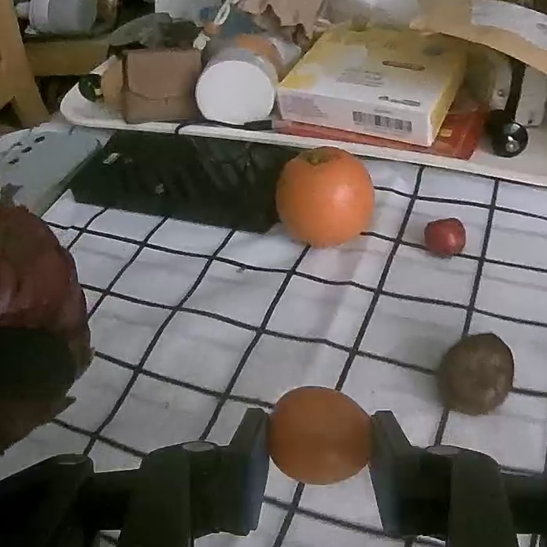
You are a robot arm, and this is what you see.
- If the small red fruit near (x=443, y=236) were spun around to face directly away from the small orange fruit near (x=319, y=435), which side of the picture would it be facing, left or right?
Options: right | left
- right
- Which word wrongly describes where the small orange fruit near (x=319, y=435) is relative to the small red fruit near (x=443, y=236), left or right?
Options: right | left
- right
- Suppose the gripper picks items starting from the bottom of the frame and working up. Which of the small red fruit near (x=443, y=236) or the small orange fruit near (x=319, y=435) does it pick second?
Options: the small red fruit | the small orange fruit
- the small red fruit
- If a photographer sorted just the small red fruit near (x=443, y=236) and the small orange fruit near (x=319, y=435) into near and far layers, would the small red fruit near (x=443, y=236) go in the foreground or the background?
Options: the foreground | the background
- the background
- If the image were displayed upside down on a monitor, which of the small red fruit near (x=443, y=236) or the brown round fruit near (x=477, y=374) would a viewer see further down the screen?
Options: the brown round fruit | the small red fruit
- the small red fruit
